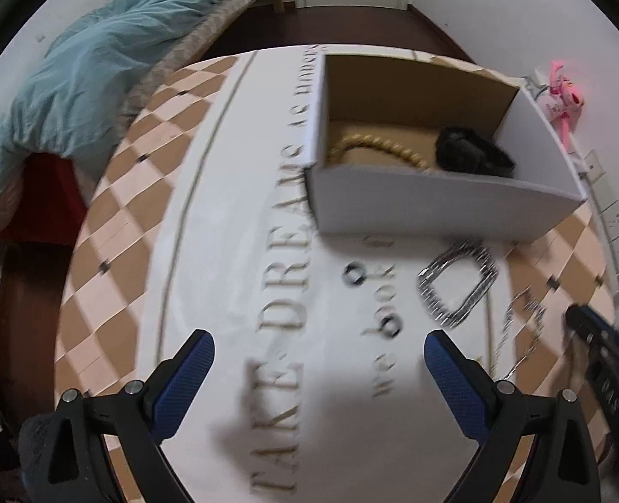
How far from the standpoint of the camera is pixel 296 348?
0.480ft

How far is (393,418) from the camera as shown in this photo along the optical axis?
0.12m

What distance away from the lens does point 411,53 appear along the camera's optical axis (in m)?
0.27

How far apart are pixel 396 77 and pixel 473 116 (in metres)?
0.08

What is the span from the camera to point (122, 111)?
0.973ft

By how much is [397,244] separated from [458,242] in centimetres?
4.6

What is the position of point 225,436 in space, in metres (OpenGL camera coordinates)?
(-0.053, -0.114, -0.127)

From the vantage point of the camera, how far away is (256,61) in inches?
10.92

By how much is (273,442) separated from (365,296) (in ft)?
0.35

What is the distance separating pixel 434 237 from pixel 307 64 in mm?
255

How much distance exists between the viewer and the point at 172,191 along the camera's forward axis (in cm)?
20.0

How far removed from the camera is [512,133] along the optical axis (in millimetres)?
161

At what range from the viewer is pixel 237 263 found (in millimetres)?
170

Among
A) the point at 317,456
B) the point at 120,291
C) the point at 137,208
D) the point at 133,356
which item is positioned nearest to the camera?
the point at 317,456

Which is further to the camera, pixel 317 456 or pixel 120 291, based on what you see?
pixel 120 291

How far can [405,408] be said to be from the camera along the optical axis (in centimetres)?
12.6

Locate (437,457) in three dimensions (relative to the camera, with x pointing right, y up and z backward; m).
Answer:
(0.078, -0.127, -0.110)

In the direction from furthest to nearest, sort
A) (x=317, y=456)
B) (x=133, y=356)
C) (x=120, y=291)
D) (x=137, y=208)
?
1. (x=137, y=208)
2. (x=120, y=291)
3. (x=133, y=356)
4. (x=317, y=456)

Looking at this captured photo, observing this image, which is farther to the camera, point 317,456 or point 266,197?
point 266,197

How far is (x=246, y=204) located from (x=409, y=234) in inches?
4.56

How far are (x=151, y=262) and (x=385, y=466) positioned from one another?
0.21 meters

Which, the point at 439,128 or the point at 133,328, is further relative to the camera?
the point at 439,128

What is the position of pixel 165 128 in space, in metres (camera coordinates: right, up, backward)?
(-0.162, 0.137, -0.239)
